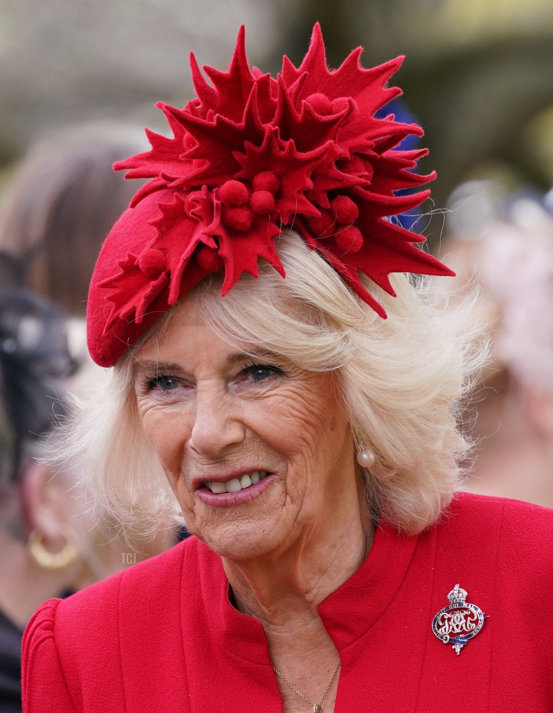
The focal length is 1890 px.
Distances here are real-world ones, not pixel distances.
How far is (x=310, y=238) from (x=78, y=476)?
2154 mm

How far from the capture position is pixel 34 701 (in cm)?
524

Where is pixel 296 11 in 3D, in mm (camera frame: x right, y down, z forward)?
(184, -3107, 16999)

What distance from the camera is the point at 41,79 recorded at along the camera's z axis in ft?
58.5

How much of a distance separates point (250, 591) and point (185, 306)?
0.95 metres

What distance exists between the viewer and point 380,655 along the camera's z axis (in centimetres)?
469

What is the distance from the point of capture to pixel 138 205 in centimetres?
468

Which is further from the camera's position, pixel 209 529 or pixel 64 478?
pixel 64 478

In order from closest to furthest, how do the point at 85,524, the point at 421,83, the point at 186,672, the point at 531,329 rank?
1. the point at 186,672
2. the point at 85,524
3. the point at 531,329
4. the point at 421,83

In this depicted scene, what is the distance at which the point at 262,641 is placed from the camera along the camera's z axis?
4.90 m

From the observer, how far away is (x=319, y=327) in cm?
449

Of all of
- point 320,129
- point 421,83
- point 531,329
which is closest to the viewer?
point 320,129

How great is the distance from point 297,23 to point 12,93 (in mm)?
2830

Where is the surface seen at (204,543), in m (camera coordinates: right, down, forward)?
(-0.19, 0.48, 4.91)

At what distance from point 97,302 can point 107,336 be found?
4.0 inches

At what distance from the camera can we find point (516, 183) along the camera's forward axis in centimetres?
2266

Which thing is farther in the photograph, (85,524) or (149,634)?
(85,524)

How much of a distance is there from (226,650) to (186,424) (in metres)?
0.76

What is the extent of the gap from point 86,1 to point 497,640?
13.7 meters

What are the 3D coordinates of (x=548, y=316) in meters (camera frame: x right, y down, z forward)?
(1.47, -0.22, 10.20)

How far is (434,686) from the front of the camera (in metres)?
4.48

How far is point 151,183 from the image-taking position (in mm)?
4496
